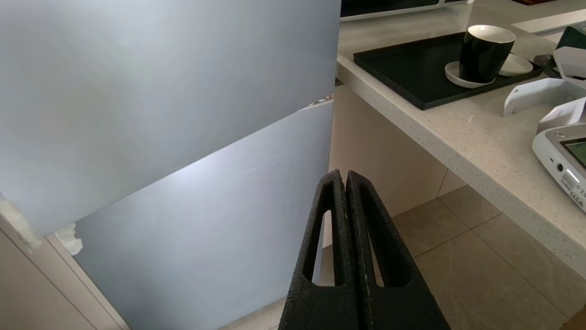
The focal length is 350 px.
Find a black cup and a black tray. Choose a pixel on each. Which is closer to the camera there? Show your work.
Black cup: pixel (487, 43), depth ≈ 63.8 cm
Black tray: pixel (407, 64), depth ≈ 76.6 cm
Compare the depths: 63.8 < 76.6
Answer: black cup
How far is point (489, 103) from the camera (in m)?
0.668
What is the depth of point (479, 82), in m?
0.689
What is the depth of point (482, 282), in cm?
134.7
